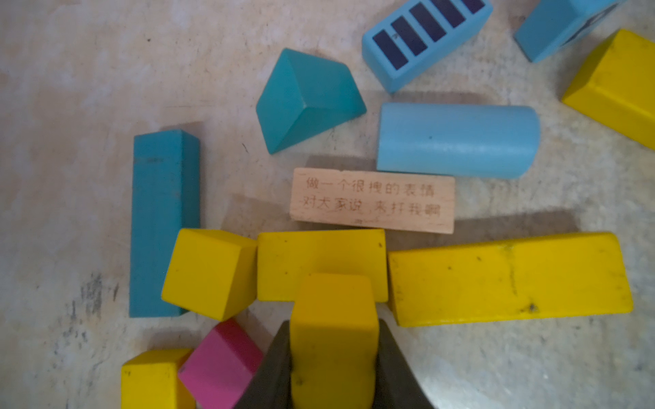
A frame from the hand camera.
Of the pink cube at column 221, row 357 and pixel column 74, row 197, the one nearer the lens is the pink cube at column 221, row 357.
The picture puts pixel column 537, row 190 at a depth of 11 cm.
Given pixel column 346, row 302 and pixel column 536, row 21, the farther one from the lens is pixel column 536, row 21.
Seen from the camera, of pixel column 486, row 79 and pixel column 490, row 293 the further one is pixel column 486, row 79.
